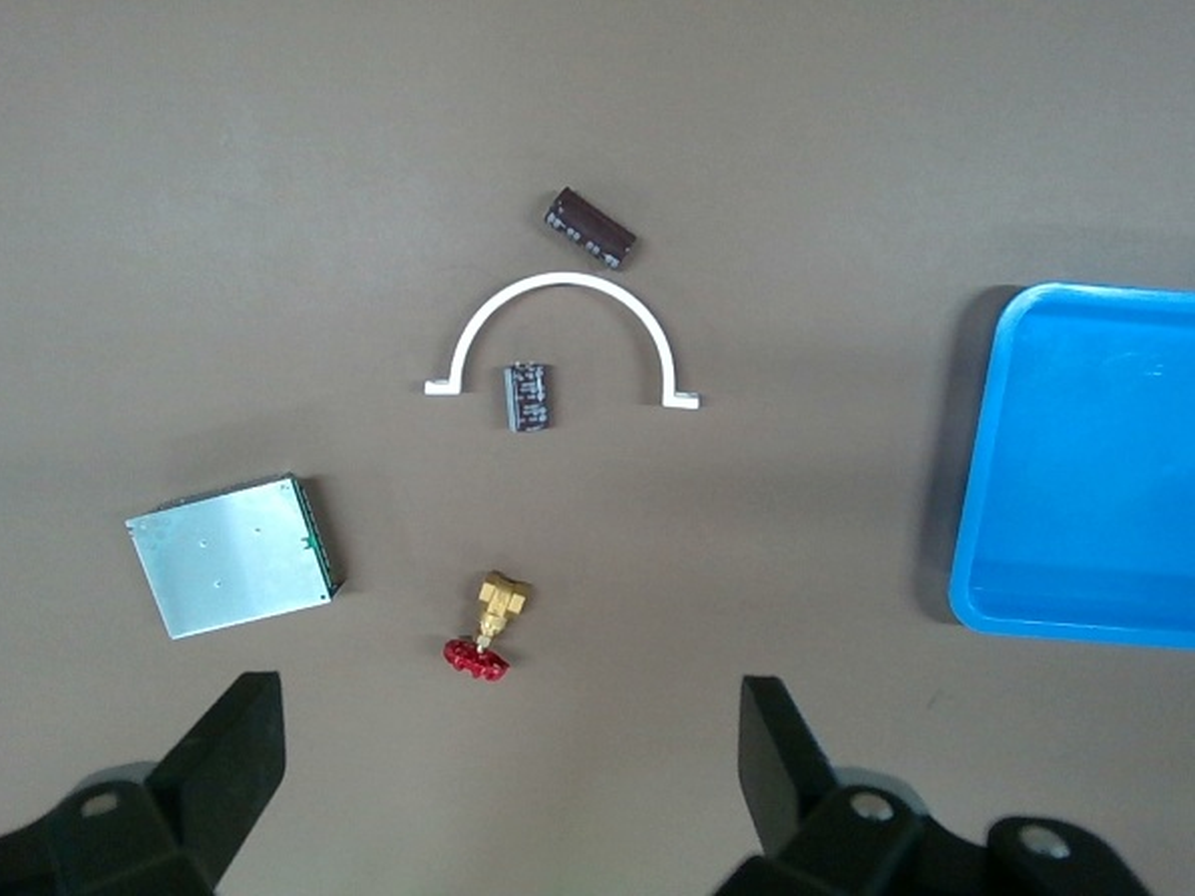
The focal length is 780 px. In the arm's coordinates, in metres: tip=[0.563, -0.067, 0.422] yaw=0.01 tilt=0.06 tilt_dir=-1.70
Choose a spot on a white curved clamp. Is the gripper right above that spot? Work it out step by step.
White curved clamp: pixel (444, 385)
Where the gripper would land: (551, 421)
Error right in the picture ≈ -0.077 m
Error up in the picture ≈ 0.032 m
Picture right, in the arm's axes = (cos(yaw), sin(yaw)) = (cos(0.01), sin(0.01)) = (1.000, 0.010)
Picture up, in the arm's axes = (-sin(yaw), cos(yaw)) = (-0.010, 1.000)
Move = error right × picture right + error up × picture up = -0.077 × (1.000, 0.010) + 0.032 × (-0.010, 1.000) = (-0.077, 0.031) m
New position = tip + move = (0.563, -0.067) + (-0.077, 0.031) = (0.486, -0.036) m
Length of the move = √((-0.077)² + 0.031²) = 0.083 m
Lined up (within 0.02 m)? 0.083 ≥ 0.02, so no
